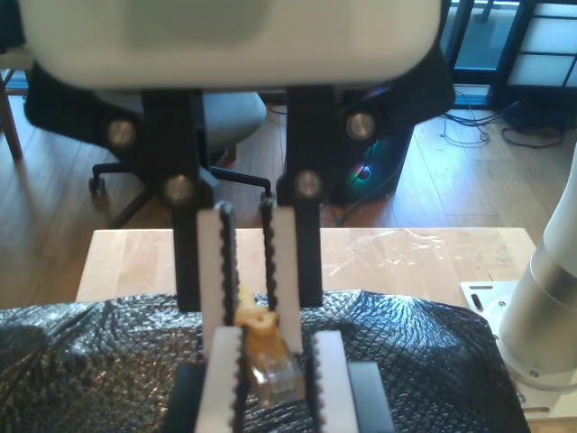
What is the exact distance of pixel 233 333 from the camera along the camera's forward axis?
13.3cm

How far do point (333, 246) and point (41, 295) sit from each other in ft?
3.57

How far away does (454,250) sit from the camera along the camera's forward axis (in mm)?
741

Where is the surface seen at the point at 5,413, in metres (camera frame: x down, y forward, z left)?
(0.157, 0.451, 0.231)

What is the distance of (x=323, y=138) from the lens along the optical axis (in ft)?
0.44

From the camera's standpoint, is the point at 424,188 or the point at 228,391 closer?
the point at 228,391

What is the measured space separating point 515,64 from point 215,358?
251.1cm

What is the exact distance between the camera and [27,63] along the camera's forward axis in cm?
173.9

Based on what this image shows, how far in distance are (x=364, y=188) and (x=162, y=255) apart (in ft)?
4.02

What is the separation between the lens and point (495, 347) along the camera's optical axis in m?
0.55

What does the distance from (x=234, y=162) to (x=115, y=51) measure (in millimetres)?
1930

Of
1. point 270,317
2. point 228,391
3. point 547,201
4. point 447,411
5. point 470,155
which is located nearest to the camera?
point 228,391

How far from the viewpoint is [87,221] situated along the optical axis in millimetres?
1739

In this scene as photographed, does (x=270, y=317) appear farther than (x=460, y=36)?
No

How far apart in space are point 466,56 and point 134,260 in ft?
7.41

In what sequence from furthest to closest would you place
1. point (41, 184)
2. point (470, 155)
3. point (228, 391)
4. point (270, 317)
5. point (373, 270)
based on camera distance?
1. point (470, 155)
2. point (41, 184)
3. point (373, 270)
4. point (270, 317)
5. point (228, 391)

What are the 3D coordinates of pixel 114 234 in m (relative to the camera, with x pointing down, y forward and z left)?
(0.019, 0.722, 0.228)

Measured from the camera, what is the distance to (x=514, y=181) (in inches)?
81.25

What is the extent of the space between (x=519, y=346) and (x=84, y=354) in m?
0.44

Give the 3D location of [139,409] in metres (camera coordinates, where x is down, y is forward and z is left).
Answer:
(0.157, 0.460, 0.125)

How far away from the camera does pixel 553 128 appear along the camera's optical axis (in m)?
2.36

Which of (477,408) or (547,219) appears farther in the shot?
(547,219)

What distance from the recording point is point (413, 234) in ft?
2.48
